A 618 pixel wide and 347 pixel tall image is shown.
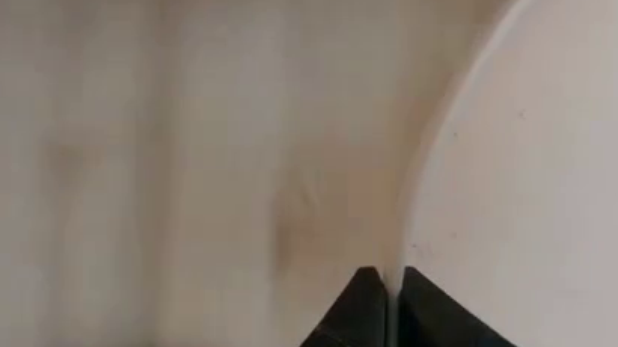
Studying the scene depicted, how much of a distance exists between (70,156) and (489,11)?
173 millimetres

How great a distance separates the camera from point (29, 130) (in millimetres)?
193

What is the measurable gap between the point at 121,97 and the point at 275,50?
6.1 cm

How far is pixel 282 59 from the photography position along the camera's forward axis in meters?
0.195

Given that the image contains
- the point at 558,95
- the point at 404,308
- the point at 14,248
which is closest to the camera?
the point at 404,308

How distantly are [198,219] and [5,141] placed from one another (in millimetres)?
77

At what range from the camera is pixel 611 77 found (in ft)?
0.370

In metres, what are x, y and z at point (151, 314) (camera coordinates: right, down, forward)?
(-0.061, 0.055, 0.192)

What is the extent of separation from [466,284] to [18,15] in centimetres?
18.7

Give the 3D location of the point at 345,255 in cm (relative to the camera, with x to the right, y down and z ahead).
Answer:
(1.5, 3.3, 19.4)

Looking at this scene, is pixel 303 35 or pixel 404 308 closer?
pixel 404 308

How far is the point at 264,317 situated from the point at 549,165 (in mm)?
124

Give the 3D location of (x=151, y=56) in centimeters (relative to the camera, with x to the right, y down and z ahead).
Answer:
(-6.0, -4.4, 19.5)

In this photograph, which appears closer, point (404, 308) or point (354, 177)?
point (404, 308)

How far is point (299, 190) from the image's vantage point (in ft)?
0.638

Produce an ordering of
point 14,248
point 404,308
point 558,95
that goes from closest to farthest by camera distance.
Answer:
1. point 404,308
2. point 558,95
3. point 14,248

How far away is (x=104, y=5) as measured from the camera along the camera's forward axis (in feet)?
0.639

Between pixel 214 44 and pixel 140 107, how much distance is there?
3.7cm

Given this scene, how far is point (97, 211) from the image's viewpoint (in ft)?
0.633

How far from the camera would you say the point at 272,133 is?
19.5 cm

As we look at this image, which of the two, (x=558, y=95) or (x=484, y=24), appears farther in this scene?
(x=484, y=24)

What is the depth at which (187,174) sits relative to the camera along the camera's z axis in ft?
0.635

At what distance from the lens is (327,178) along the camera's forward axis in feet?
0.639
